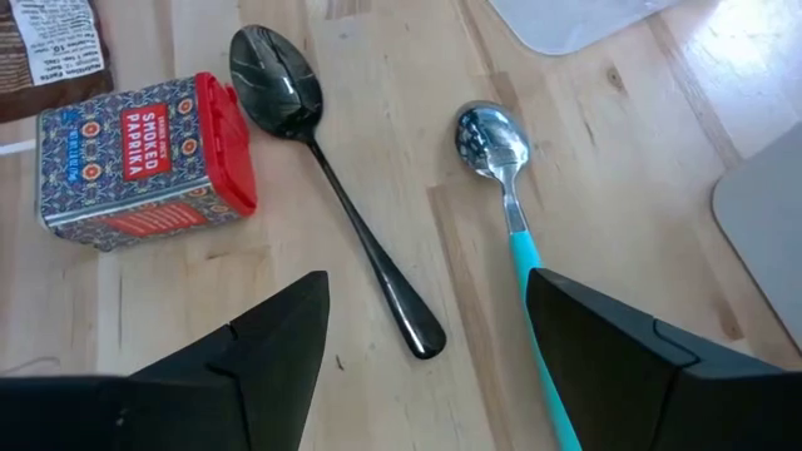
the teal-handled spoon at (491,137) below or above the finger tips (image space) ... Above.
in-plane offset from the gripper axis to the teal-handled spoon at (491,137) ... 40 mm right, then 21 mm up.
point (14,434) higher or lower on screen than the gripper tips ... Lower.
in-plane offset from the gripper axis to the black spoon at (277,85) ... 76 mm left, then 48 mm up.
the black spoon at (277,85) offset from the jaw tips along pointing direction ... 134 mm.
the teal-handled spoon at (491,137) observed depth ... 222 mm.
